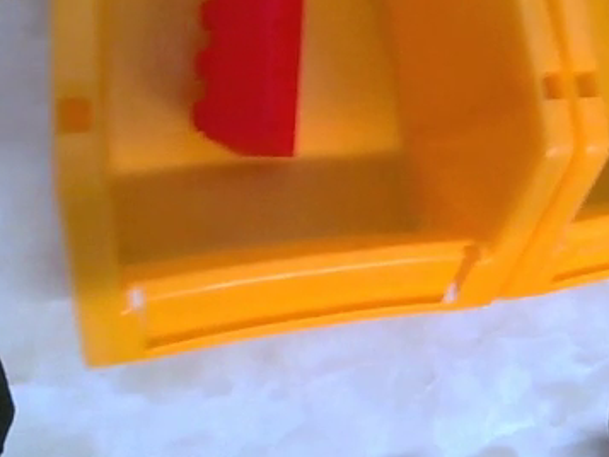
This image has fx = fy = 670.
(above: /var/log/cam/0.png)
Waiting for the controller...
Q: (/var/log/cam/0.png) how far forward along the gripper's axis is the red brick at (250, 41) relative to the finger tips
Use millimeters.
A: 117
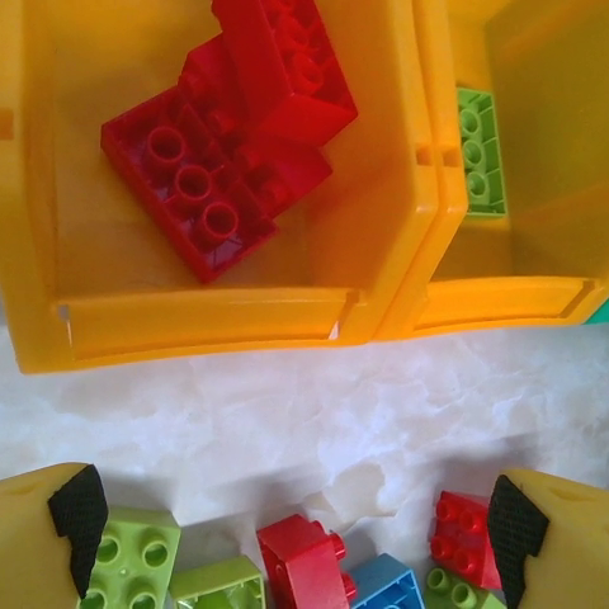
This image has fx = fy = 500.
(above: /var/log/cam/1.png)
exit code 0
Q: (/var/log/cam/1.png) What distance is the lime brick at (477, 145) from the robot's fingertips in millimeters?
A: 211
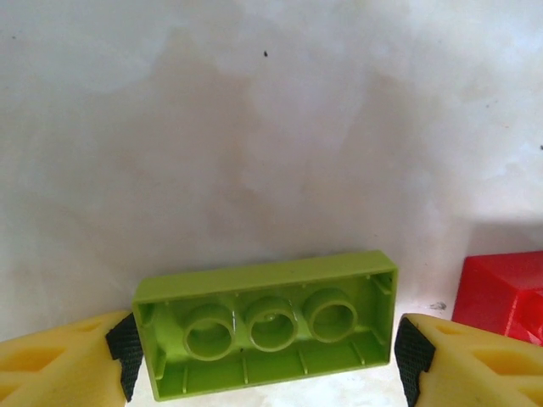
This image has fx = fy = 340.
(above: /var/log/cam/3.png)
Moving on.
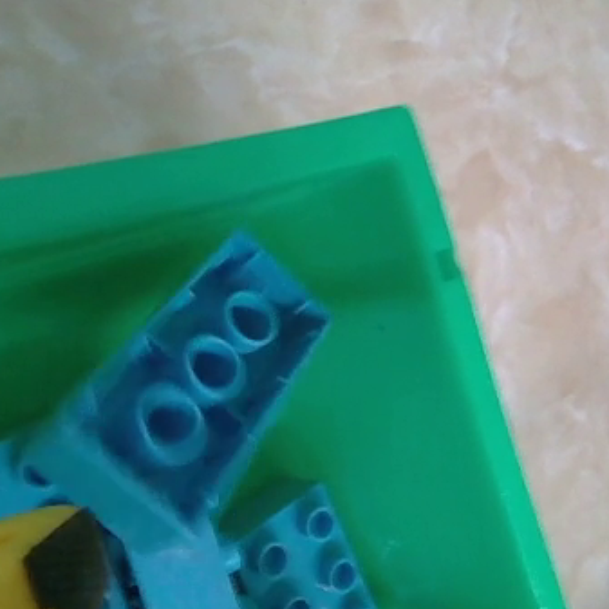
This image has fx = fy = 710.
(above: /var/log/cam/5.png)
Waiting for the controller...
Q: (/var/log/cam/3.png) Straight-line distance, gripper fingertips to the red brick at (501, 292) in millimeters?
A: 64
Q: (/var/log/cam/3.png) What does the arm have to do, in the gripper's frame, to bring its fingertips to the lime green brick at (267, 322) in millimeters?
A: left by 0, up by 5 and back by 2
